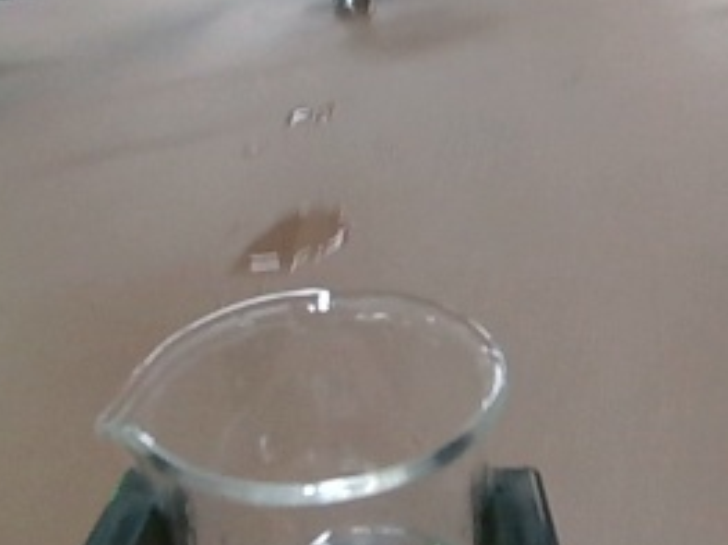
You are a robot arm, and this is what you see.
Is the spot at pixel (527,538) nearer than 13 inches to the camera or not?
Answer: yes
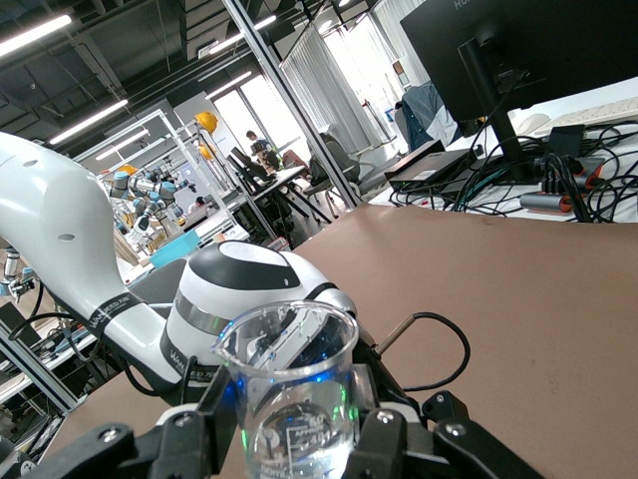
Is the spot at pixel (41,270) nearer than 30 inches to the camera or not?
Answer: yes
